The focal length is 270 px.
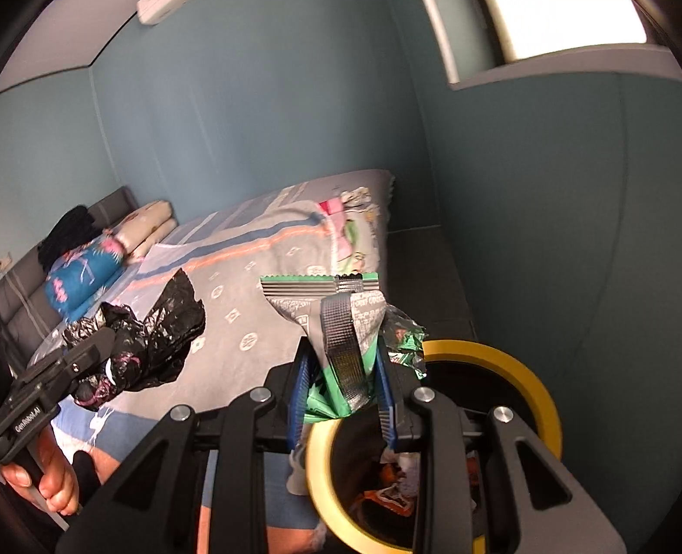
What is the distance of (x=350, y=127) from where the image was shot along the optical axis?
57.13 inches

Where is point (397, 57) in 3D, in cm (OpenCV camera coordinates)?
(32.5, -127.5, 113.4)

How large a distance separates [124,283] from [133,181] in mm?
1315

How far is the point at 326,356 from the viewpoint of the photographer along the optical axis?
0.101 metres

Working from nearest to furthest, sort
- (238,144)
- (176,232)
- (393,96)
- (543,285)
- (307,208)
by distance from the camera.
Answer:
(543,285)
(307,208)
(393,96)
(238,144)
(176,232)

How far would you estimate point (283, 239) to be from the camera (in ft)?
2.691

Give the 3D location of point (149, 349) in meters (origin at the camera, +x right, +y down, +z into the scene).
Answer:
(-0.109, 0.041, 0.119)

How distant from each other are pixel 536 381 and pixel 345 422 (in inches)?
9.22

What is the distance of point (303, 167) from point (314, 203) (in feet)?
2.836

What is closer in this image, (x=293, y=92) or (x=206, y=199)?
(x=293, y=92)

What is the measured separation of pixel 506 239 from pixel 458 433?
567 mm

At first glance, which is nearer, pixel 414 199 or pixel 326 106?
pixel 326 106

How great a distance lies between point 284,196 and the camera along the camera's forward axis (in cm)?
153.3

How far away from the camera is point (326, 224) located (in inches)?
32.40

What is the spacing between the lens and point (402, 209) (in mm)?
1712

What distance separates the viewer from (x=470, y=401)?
30.8 cm

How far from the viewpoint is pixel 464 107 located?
0.561 m

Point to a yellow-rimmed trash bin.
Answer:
[531,384]
